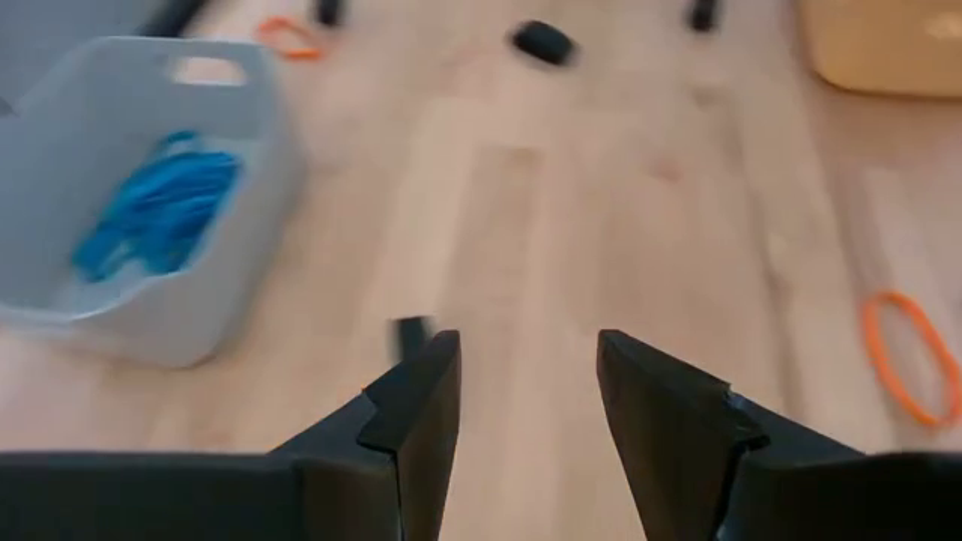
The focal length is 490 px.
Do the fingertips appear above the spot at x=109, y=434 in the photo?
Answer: yes
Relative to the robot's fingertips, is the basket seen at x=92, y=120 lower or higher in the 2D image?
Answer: higher
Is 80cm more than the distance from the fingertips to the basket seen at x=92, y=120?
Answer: yes
